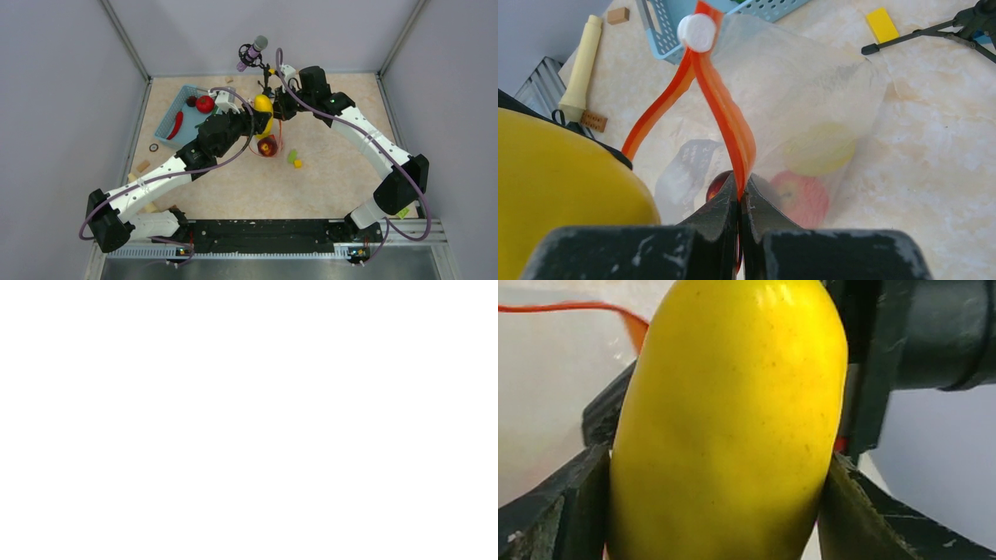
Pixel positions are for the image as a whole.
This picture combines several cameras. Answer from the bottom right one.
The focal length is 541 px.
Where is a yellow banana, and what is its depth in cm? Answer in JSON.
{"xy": [728, 444], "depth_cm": 10.8}
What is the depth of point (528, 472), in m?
0.449
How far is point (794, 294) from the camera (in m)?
0.106
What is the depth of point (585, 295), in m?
0.578
